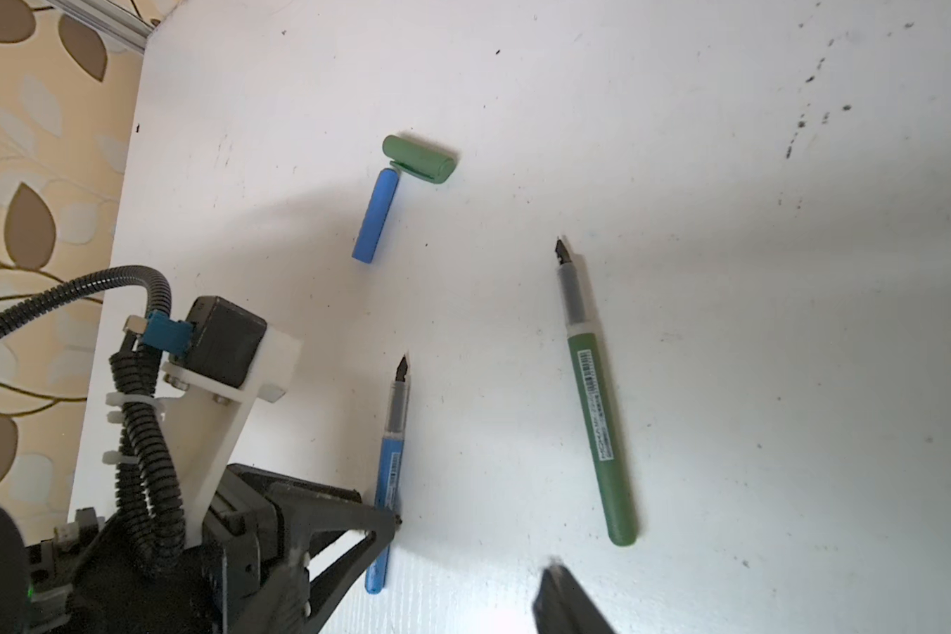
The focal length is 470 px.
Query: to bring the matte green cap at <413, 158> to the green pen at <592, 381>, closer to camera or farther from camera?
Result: closer
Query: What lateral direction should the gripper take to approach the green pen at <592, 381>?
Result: right
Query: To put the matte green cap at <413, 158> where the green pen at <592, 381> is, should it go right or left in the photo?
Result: right
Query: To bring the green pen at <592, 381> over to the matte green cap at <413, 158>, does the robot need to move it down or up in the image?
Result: up
